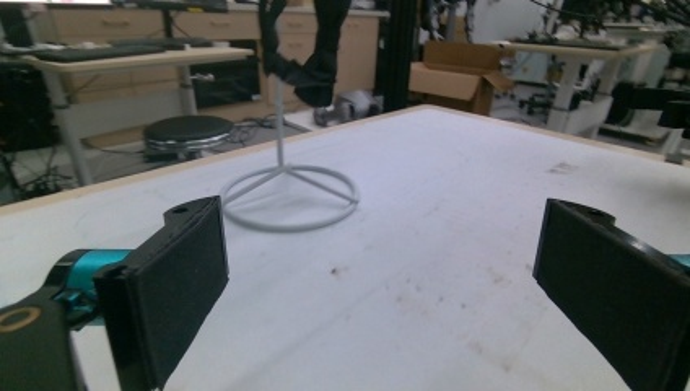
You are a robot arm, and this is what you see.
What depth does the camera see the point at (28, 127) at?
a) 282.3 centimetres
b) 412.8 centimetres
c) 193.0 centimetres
c
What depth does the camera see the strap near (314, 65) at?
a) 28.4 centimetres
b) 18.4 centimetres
a
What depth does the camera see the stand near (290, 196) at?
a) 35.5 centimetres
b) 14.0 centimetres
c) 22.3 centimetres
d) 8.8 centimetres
a
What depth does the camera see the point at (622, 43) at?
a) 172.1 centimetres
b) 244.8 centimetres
a
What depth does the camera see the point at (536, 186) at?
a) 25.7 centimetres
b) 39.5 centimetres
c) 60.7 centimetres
b
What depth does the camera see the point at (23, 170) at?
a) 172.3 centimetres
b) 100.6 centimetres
a
